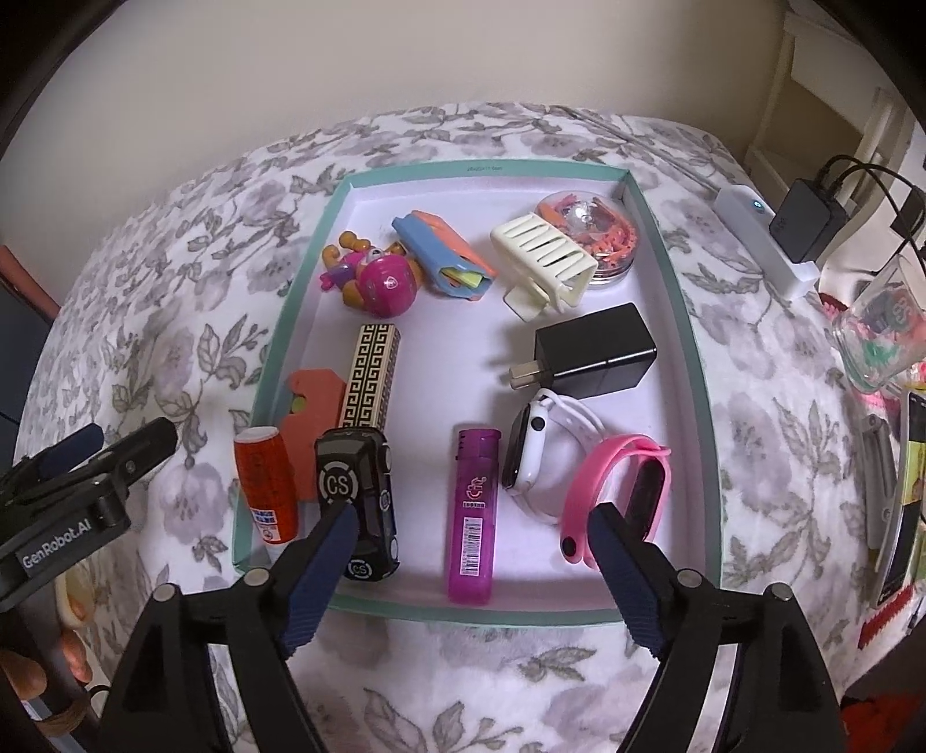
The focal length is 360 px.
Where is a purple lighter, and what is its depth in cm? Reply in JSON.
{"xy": [470, 552], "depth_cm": 15.0}
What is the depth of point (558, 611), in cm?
13.3
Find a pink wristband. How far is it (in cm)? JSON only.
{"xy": [586, 485], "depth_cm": 13.1}
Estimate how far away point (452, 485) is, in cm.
17.2
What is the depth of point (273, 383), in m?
0.182
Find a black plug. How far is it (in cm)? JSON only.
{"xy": [602, 351], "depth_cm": 14.7}
